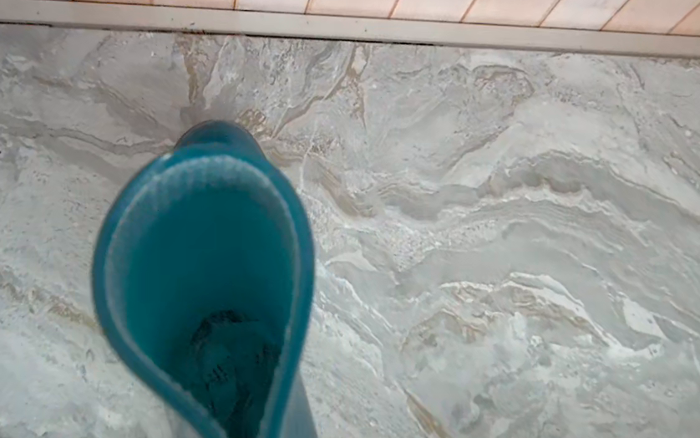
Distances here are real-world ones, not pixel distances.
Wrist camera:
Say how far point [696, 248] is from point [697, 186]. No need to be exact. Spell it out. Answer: Five centimetres.
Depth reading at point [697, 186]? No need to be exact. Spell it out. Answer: Fifty-two centimetres.
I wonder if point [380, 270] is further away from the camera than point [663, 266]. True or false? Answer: False.
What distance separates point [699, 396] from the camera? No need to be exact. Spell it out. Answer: Forty-six centimetres.
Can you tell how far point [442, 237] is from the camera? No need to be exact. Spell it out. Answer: Forty-three centimetres.
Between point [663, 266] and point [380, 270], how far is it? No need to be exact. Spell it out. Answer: Twenty-three centimetres.
